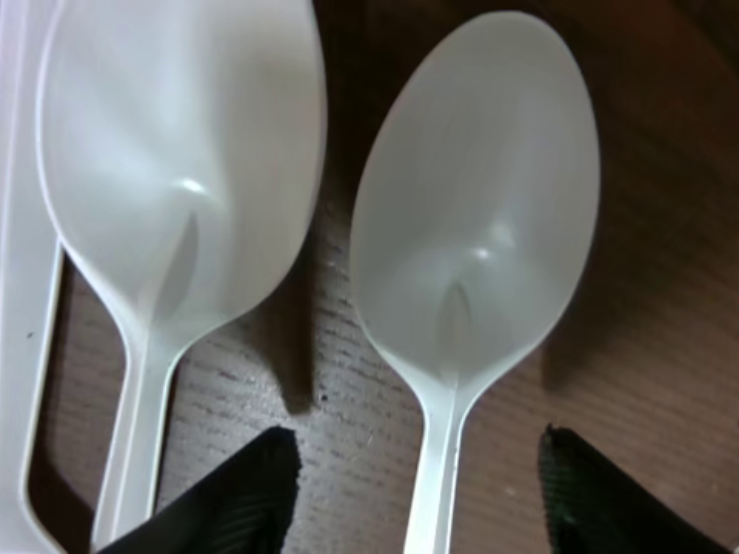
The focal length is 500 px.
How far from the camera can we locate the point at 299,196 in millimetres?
72

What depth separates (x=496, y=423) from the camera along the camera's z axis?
0.348 ft

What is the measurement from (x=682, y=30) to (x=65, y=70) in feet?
0.286

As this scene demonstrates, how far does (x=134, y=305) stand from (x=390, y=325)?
0.041 meters

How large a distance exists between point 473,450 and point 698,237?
63 millimetres

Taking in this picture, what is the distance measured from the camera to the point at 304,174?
0.230 feet

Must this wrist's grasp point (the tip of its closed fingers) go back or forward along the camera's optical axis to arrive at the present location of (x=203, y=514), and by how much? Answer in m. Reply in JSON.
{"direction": "back", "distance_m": 0.032}

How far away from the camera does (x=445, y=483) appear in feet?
0.370

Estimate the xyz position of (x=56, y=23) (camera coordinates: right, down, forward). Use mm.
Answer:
(-40, -33, 68)

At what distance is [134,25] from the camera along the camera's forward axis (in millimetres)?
65

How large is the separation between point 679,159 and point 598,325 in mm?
34

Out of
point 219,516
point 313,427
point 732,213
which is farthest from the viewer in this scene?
point 313,427

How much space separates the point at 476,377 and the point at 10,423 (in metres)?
0.090

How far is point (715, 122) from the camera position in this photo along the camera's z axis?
0.254ft

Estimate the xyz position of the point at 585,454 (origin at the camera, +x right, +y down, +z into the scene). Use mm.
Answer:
(34, 28, 76)

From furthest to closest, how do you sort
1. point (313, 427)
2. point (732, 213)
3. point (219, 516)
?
point (313, 427)
point (732, 213)
point (219, 516)

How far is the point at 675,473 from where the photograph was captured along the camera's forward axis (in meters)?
0.115

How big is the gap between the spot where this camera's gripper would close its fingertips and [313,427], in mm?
22

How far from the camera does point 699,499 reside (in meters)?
0.119

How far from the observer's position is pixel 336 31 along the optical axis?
72 millimetres

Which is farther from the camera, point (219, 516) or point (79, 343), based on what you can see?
point (79, 343)

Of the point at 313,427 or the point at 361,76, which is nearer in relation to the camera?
the point at 361,76

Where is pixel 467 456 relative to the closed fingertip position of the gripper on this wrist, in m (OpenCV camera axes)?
(0.015, 0.006, 0.015)

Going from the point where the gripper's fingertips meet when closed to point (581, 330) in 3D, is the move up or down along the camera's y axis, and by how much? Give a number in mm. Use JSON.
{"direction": "up", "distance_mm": 23}

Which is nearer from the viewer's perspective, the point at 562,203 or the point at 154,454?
the point at 562,203

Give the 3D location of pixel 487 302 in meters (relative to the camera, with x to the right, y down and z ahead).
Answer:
(0.020, 0.004, 0.083)
